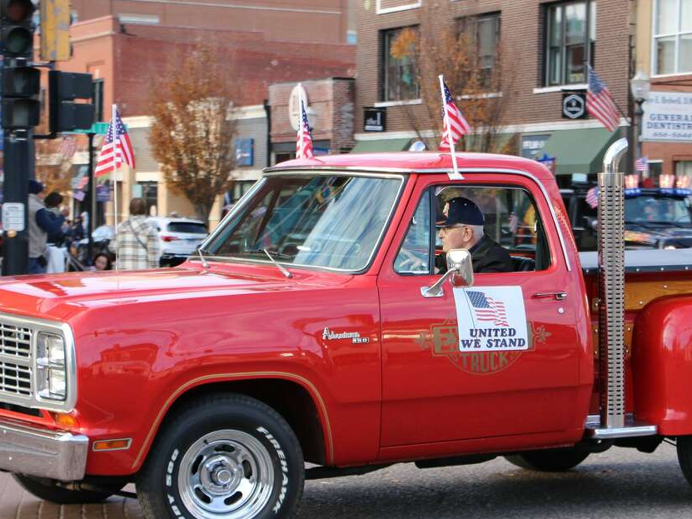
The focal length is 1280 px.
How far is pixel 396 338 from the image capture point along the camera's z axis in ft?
21.1

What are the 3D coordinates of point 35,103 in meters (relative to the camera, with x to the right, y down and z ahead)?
(-3.01, -1.51, 12.59)

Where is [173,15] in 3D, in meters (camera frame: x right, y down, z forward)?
(-8.93, -12.65, 66.94)

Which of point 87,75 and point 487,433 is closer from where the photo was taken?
point 487,433

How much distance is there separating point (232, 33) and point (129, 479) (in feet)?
181

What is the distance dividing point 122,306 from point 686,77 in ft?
90.0

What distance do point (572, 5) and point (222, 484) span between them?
2985 cm

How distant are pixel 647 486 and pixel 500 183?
253cm

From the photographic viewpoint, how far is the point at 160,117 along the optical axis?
4210 centimetres

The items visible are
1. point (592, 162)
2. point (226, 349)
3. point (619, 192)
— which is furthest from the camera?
point (592, 162)

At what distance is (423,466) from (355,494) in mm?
1174

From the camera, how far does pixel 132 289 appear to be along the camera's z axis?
6.29 meters

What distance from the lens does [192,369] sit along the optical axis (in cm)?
596

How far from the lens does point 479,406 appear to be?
6725 mm

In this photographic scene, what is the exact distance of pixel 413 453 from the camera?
21.8 ft

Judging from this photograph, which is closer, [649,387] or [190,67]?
[649,387]

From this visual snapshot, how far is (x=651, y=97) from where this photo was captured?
1172 inches

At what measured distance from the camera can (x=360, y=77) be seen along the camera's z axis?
137ft

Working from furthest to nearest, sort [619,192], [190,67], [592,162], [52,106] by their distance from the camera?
[190,67], [592,162], [52,106], [619,192]

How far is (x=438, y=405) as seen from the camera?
660 cm

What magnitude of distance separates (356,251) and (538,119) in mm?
28973

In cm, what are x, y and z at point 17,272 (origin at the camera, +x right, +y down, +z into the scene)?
(-335, 14, 1325)

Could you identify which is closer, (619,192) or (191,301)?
(191,301)
